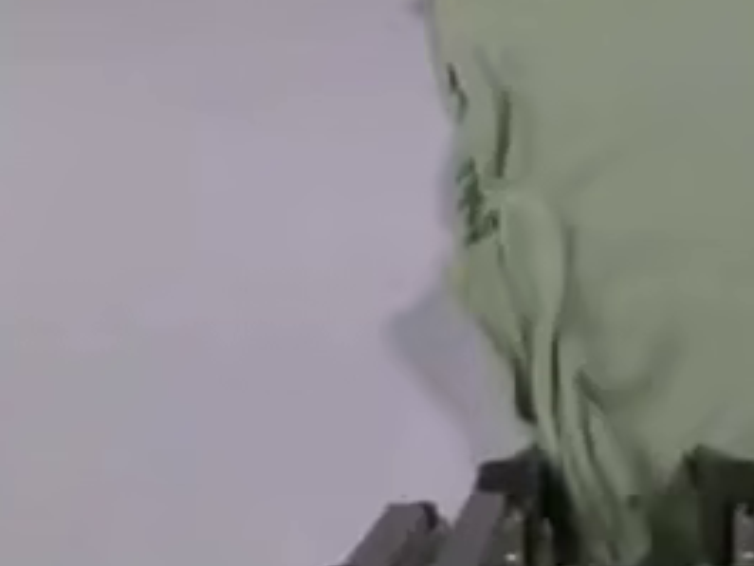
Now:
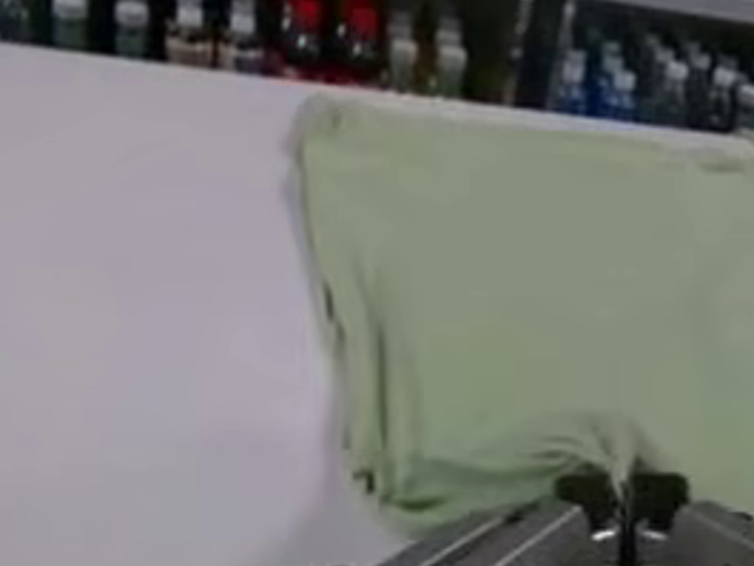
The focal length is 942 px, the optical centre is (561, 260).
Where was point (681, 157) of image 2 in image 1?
out of view
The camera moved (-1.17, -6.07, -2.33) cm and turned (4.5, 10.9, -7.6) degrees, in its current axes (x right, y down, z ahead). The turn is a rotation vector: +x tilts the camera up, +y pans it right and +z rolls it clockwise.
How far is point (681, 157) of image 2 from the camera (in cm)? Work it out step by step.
Same point in image 1: out of view, so can't triangulate
Depth ≈ 62.5 cm
